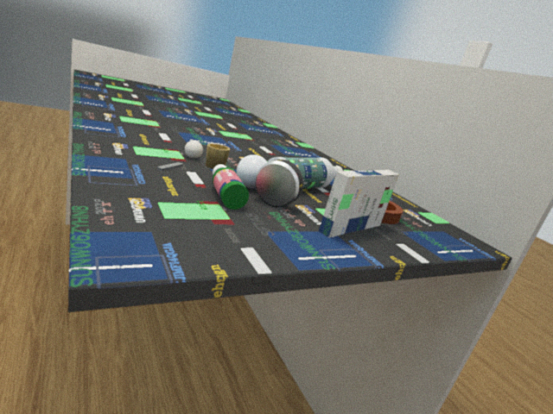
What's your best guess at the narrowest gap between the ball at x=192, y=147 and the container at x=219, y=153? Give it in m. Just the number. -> 0.021
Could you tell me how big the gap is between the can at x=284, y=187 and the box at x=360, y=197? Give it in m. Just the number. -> 0.068
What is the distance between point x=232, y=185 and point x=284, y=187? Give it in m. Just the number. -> 0.102
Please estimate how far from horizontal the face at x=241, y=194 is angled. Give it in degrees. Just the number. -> 90
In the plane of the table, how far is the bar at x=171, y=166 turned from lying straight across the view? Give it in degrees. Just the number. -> 66
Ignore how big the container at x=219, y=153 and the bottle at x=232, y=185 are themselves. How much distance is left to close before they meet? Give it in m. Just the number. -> 0.080
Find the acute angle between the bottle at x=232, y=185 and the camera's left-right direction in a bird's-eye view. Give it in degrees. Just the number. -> 70
